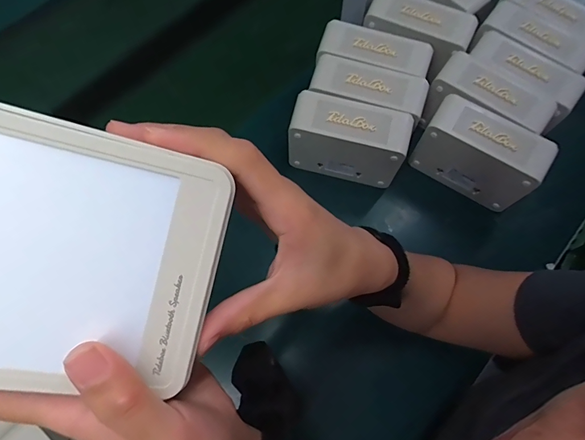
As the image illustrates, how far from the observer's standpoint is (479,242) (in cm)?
50.5

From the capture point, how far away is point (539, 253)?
48.1 centimetres

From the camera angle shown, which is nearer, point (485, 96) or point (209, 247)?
point (209, 247)

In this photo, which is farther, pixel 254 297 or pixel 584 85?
pixel 584 85

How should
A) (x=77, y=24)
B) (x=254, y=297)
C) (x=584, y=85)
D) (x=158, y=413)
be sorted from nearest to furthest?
(x=158, y=413) → (x=254, y=297) → (x=584, y=85) → (x=77, y=24)

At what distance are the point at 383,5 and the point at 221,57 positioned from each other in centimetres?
25.6

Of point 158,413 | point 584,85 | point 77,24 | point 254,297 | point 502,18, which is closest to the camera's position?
point 158,413

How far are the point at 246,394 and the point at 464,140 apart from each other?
0.35 meters

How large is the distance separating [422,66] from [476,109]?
8.2 centimetres

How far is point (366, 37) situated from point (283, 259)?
384 millimetres

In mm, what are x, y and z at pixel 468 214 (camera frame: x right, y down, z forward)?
(233, -7, 508)

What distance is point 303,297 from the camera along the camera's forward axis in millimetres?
206

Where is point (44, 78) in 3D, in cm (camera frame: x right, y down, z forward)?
(-39.8, -22.7, 61.5)

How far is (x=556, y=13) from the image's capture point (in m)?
0.48

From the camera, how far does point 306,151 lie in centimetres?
47.4

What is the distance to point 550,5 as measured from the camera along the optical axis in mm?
490

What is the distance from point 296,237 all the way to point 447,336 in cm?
27.3

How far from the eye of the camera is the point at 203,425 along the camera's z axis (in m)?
0.17

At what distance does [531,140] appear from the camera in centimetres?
42.4

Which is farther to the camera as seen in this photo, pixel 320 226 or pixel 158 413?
pixel 320 226

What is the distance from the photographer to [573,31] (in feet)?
1.54

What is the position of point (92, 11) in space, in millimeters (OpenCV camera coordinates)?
(-323, -337, 619)

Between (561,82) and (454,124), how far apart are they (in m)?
0.15
